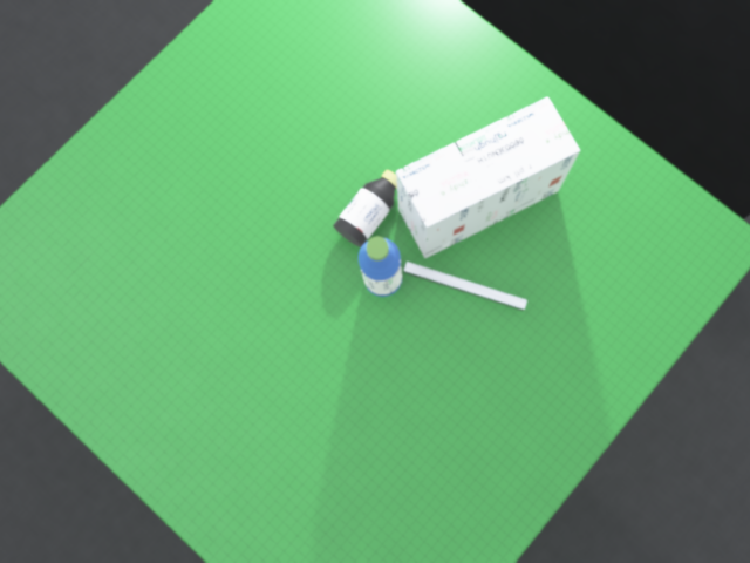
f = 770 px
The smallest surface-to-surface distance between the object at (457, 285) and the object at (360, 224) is 0.069 m.
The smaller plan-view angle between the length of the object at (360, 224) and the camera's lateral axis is 53°.
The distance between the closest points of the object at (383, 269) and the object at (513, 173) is 0.043 m.
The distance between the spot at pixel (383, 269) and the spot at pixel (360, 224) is 0.133 m.
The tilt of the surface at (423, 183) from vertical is 90°.
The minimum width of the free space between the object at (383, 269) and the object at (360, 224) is 0.025 m.
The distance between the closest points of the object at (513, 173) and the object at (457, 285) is 0.018 m.
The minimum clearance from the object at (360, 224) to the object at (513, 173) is 0.007 m.
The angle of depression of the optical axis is 77°.
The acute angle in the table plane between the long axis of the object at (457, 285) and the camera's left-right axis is 19°.
